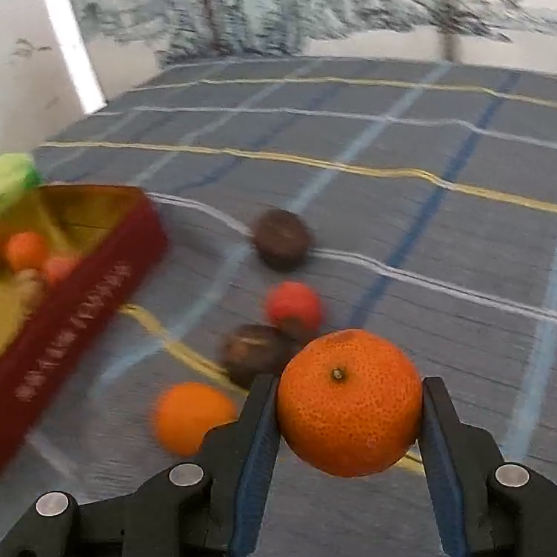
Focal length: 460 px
Adding atmospheric haze in post, where far objects fade toward gray, which of the orange at (350,391) or the red fruit at (292,301) would keep more of its original color?
A) the orange
B) the red fruit
A
Is the sign of range_to(the orange at (350,391)) minus range_to(the red fruit at (292,301)) positive or negative?
A) positive
B) negative
B
